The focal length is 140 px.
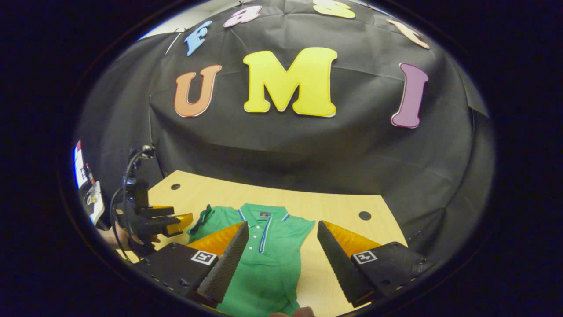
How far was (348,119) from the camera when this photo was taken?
1.394 feet

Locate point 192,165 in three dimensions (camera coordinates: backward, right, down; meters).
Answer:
(-0.706, -0.527, 0.020)

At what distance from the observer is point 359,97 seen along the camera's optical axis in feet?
1.22

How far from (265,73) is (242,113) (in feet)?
0.67

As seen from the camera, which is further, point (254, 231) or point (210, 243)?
point (254, 231)

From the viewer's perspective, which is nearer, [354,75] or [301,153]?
[354,75]

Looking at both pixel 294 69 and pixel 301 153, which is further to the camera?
pixel 301 153

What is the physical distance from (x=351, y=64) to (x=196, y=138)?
0.77 meters

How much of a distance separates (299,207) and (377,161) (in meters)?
0.37

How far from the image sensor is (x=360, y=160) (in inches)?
19.53

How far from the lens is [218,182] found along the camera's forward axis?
1.969ft

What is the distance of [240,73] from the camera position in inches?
17.53

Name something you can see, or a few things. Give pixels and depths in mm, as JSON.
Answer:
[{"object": "green polo shirt", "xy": [264, 256], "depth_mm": 289}, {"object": "wooden desk", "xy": [343, 206], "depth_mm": 483}]

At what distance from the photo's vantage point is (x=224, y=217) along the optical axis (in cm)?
40.5

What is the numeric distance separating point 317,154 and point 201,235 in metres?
0.52

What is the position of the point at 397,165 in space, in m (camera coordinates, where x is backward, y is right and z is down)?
(-0.444, 0.486, 0.017)

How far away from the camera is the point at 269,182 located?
0.65m

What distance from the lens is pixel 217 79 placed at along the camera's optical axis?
0.47 m
